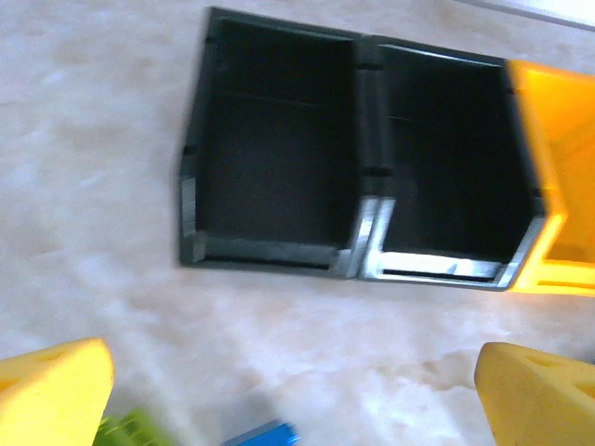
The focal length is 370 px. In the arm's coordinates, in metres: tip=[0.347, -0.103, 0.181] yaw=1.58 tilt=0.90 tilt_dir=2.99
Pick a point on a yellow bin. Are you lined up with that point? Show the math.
Yellow bin: at (556, 98)
Spot straight below the gripper: (242, 378)
Offset right in the picture ≈ 0.257 m
Offset up in the picture ≈ 0.231 m
Picture right, in the arm's axes = (cos(yaw), sin(yaw)) = (cos(1.58), sin(1.58)) = (-0.009, 1.000)
Picture up, in the arm's axes = (-sin(yaw), cos(yaw)) = (-1.000, -0.009)
Move = offset right * picture right + offset up * picture up = 0.257 * (-0.009, 1.000) + 0.231 * (-1.000, -0.009) = (-0.233, 0.255) m
New position = tip + move = (0.347, -0.103) + (-0.233, 0.255) = (0.114, 0.152) m
Length of the move = sqrt((-0.233)^2 + 0.255^2) = 0.345 m
Lined up (within 0.02 m)? 0.345 >= 0.02, so no
